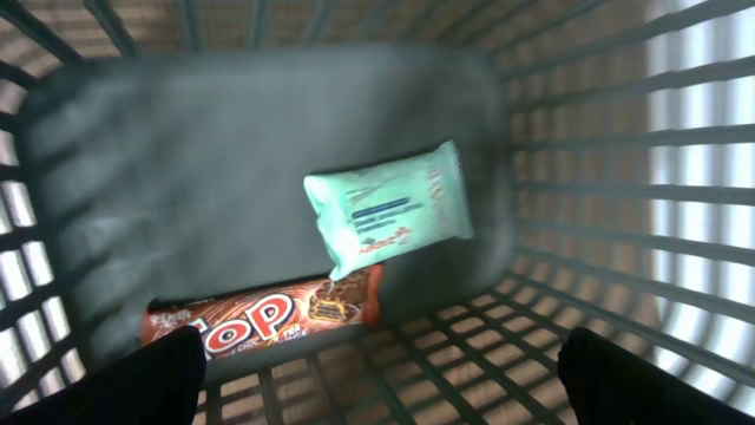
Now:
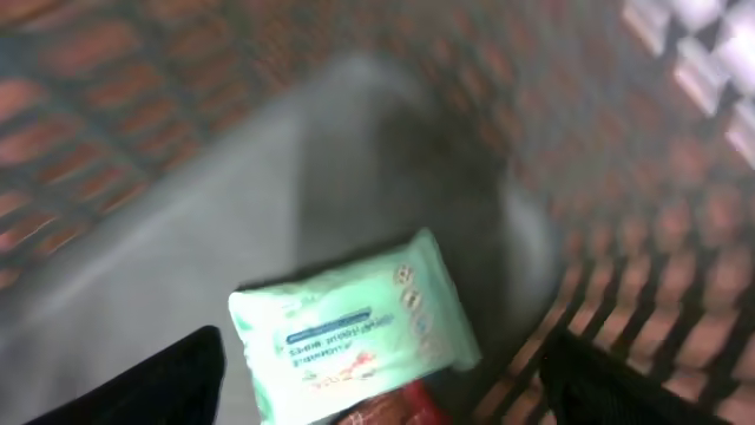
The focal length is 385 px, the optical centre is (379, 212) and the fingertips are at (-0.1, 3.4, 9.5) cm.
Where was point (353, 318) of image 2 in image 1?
[397, 203]
